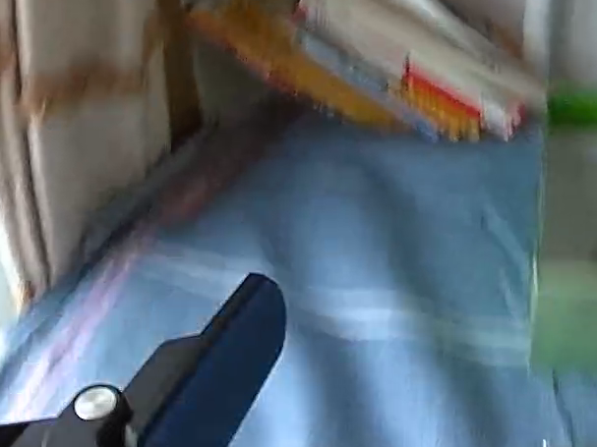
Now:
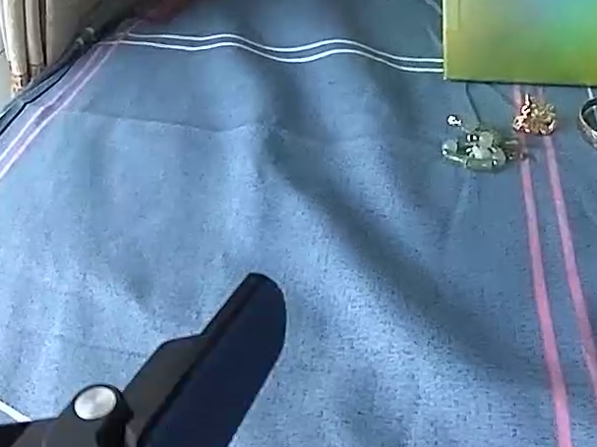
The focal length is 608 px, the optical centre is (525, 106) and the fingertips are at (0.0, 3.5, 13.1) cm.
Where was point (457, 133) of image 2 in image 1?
out of view
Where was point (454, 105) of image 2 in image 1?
[543, 415]
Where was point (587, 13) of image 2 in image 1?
out of view
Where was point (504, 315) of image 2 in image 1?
out of view
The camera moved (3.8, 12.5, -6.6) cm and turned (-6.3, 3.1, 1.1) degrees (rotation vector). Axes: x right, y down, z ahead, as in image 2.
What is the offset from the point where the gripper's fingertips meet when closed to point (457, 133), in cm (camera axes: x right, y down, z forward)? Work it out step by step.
Same point in image 1: out of view, so can't triangulate
Depth ≈ 33.4 cm
Right of the camera = (x - centre x) × depth / focal length = (457 - 525) × 33.4 / 608 = -3.7 cm
Down from the camera = (y - centre y) × depth / focal length = (133 - 106) × 33.4 / 608 = 1.5 cm
Offset = (right, down, depth) - fingertips = (-3.7, 1.5, 33.4) - (0.0, 3.5, 13.1) = (-3.7, -2.0, 20.3) cm
Between the fingers? no
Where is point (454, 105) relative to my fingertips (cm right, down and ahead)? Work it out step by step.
Same point in image 1: (543, 415)
Lens distortion: too large to triangulate
Depth ≈ 35.9 cm
Right of the camera = (x - centre x) × depth / focal length = (454 - 525) × 35.9 / 608 = -4.2 cm
Down from the camera = (y - centre y) × depth / focal length = (105 - 106) × 35.9 / 608 = -0.1 cm
Offset = (right, down, depth) - fingertips = (-4.2, -0.1, 35.9) - (0.0, 3.5, 13.1) = (-4.2, -3.6, 22.8) cm
Between the fingers? no
